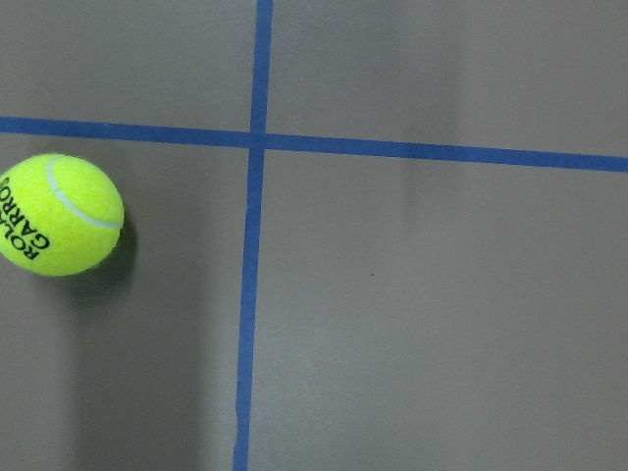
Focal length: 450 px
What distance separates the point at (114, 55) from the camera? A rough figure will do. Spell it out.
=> twenty-nine centimetres
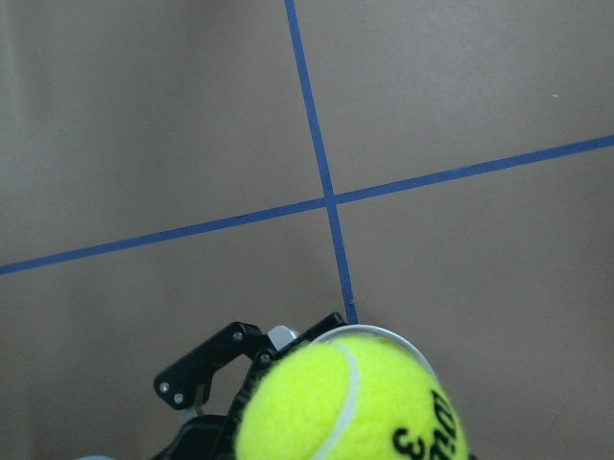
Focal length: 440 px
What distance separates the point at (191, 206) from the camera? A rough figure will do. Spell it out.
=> forty-seven centimetres
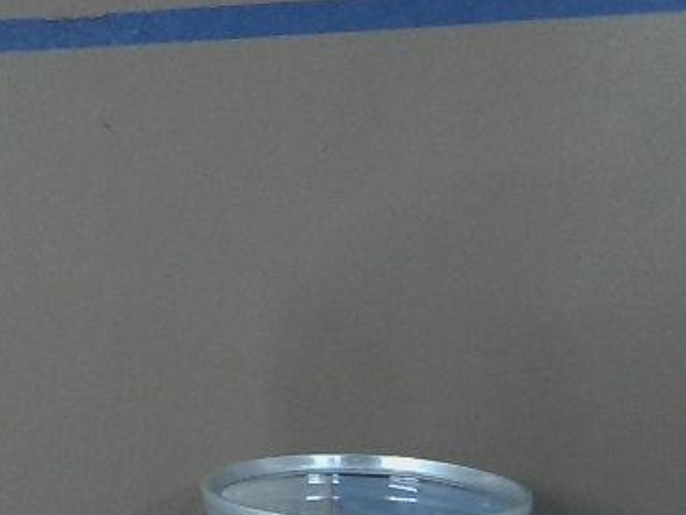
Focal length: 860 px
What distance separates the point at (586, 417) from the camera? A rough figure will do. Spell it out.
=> twenty-six centimetres
